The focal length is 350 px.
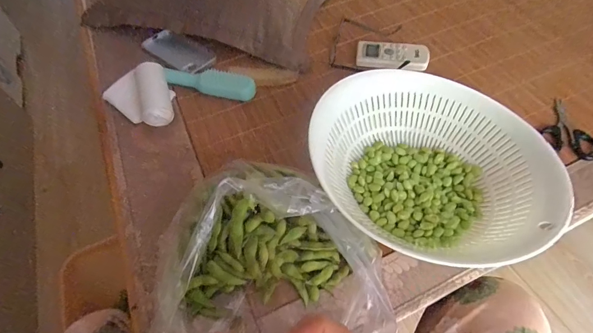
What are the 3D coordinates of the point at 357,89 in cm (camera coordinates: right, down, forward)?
(8.2, -10.3, 47.2)

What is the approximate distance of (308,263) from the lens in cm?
40.6

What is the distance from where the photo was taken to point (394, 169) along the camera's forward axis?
0.471 metres

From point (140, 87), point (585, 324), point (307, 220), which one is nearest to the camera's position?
point (307, 220)

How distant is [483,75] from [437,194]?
0.292 meters

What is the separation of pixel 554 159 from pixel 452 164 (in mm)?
111

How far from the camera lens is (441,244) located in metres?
0.404

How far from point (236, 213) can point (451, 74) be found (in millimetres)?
454

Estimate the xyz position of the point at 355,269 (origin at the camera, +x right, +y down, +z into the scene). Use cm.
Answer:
(6.4, 11.1, 37.8)

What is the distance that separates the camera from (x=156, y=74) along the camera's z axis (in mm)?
583

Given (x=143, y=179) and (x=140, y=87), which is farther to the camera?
(x=140, y=87)

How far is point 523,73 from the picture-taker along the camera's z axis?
0.605 metres

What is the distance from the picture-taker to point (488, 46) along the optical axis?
0.663 m

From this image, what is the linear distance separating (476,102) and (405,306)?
27.7 centimetres

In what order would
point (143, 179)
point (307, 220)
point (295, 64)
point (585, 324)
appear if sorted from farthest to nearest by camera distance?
point (585, 324), point (295, 64), point (143, 179), point (307, 220)

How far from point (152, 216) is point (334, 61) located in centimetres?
40.3

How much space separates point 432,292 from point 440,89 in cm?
26.5

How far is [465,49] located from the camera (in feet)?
2.169

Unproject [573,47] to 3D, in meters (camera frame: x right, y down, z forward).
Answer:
(0.501, -0.216, 0.633)

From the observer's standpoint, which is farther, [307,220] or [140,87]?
[140,87]

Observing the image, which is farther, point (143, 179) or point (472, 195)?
point (143, 179)

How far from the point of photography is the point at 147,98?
559 mm

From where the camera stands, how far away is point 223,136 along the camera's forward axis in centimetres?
56.5
